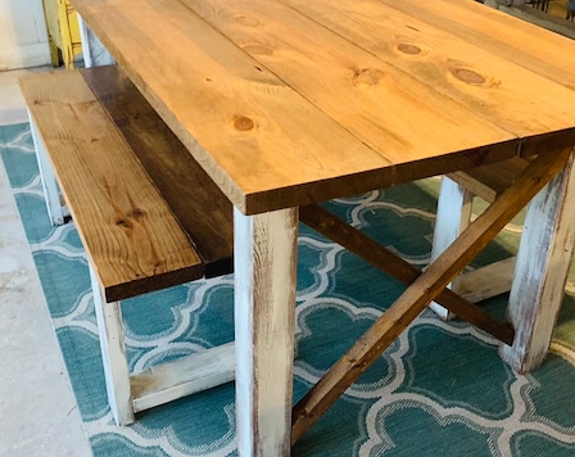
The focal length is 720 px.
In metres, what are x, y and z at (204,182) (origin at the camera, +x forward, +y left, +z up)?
(1.53, 0.17, 0.10)

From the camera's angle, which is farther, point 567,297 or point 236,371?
point 567,297

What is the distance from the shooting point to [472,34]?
1.51 metres

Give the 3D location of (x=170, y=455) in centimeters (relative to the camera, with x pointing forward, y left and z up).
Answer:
(148, 24, -46)

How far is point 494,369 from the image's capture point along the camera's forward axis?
170 cm

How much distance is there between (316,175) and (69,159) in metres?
0.81

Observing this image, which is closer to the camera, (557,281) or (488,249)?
(557,281)

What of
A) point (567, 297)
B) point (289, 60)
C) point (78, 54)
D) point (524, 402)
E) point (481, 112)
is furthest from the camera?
point (78, 54)

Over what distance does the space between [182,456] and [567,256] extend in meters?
0.91

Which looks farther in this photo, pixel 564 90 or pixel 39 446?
pixel 39 446

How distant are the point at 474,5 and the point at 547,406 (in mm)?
957

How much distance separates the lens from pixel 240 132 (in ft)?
3.58

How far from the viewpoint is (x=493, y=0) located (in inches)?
133

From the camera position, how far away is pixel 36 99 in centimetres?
191

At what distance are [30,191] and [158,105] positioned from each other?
1382 mm

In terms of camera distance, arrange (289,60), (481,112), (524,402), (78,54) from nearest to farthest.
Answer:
(481,112)
(289,60)
(524,402)
(78,54)

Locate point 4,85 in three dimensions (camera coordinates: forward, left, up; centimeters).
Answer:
(332, 129, 65)

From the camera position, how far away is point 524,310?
1.62 meters

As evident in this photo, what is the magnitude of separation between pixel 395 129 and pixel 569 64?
48 centimetres

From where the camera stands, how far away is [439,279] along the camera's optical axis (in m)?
1.36

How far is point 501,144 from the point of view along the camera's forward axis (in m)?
1.06

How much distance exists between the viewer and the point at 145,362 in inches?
68.1

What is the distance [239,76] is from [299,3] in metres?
0.50
